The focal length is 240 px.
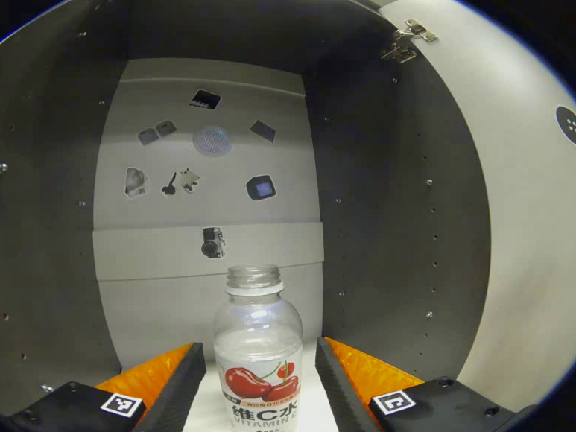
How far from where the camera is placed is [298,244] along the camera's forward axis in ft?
1.22

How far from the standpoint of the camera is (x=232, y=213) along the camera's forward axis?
336 millimetres

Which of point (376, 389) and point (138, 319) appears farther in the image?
point (138, 319)

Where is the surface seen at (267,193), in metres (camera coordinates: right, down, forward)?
(-0.032, -0.041, 0.370)

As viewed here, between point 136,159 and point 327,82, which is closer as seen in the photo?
point 136,159

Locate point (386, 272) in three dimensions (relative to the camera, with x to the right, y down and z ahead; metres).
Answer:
(0.125, 0.077, 0.273)

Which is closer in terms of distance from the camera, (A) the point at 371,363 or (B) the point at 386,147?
(A) the point at 371,363

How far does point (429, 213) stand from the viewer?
0.739 feet

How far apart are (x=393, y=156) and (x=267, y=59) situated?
362 millimetres

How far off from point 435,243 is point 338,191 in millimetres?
181

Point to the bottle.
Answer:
(258, 360)

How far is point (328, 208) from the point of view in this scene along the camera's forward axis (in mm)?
384

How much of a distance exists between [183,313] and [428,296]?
1.001 feet

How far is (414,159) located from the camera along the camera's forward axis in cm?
24.2

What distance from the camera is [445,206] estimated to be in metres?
0.21

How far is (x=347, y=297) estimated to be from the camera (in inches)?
12.94

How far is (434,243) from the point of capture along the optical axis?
21.7cm

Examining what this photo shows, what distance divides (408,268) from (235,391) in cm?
22.6
